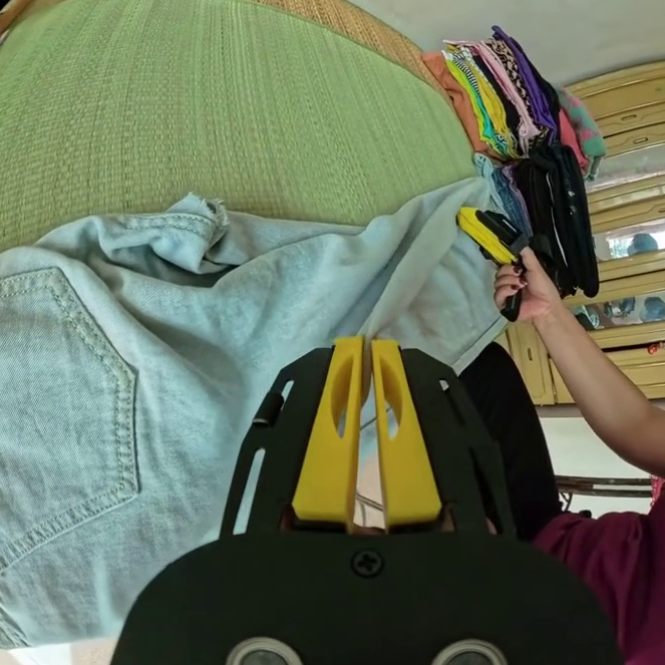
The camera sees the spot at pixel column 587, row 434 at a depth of 1719 millimeters.
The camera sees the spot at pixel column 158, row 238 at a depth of 231 millimeters.
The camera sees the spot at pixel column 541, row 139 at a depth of 786 millimeters.
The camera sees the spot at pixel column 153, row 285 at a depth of 222 millimeters.
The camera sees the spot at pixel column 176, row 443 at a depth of 242 millimeters.
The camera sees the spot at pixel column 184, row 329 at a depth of 247 millimeters.
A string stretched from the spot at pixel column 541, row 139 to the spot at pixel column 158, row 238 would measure 1334 millimeters.
